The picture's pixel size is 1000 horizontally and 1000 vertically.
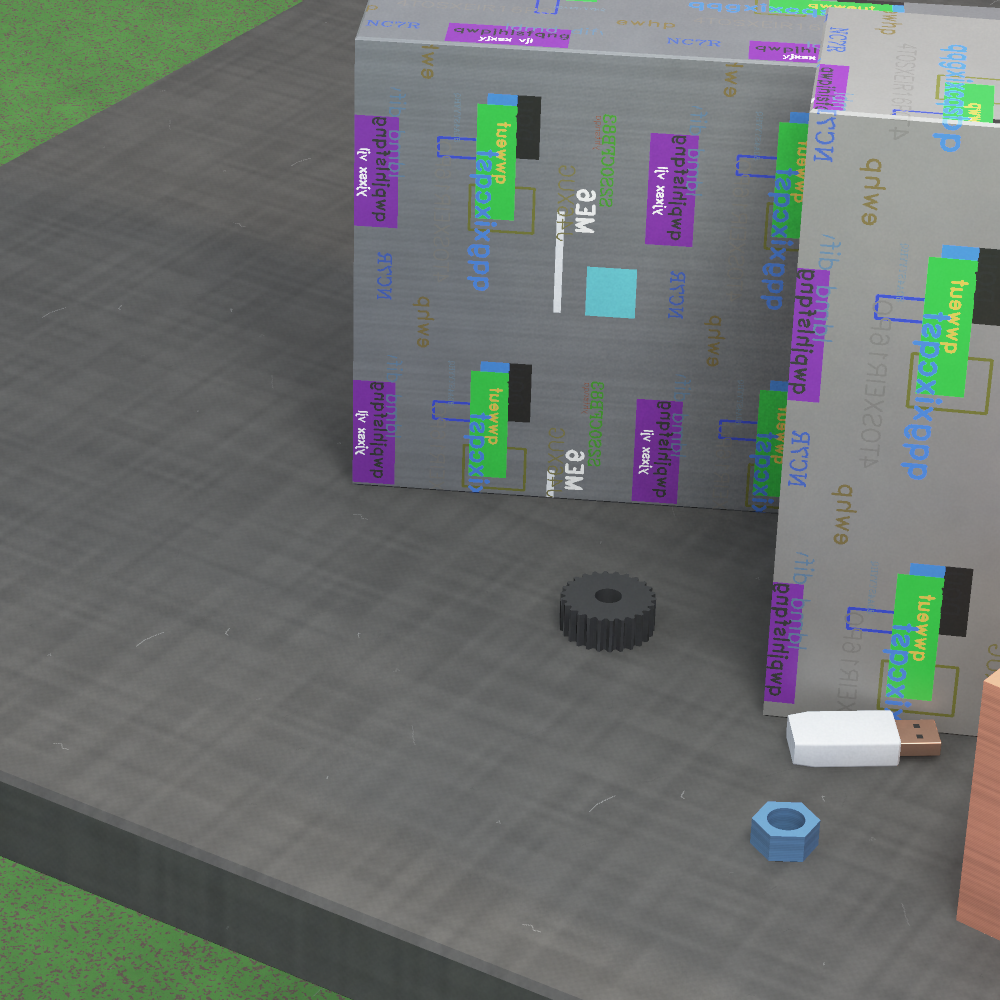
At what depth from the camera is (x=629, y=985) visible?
0.869 m

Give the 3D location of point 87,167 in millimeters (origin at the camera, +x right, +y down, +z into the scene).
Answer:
(-157, -126, 1293)

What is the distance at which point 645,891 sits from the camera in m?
0.904

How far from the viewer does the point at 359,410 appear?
3.523ft

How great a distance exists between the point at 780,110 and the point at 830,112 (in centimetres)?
12.7

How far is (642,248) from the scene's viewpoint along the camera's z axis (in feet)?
3.402

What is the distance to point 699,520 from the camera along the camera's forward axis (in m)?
1.074

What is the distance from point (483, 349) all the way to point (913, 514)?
0.580 feet

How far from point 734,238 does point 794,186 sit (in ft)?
0.082

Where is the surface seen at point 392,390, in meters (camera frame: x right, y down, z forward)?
(-0.034, -0.034, 1.069)

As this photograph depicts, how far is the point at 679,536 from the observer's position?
3.496 feet

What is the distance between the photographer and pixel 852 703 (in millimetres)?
971

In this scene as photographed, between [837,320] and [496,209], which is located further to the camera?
[496,209]

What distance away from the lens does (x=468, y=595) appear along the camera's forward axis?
1032 millimetres

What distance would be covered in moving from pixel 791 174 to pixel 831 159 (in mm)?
131

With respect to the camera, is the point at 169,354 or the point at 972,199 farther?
the point at 169,354
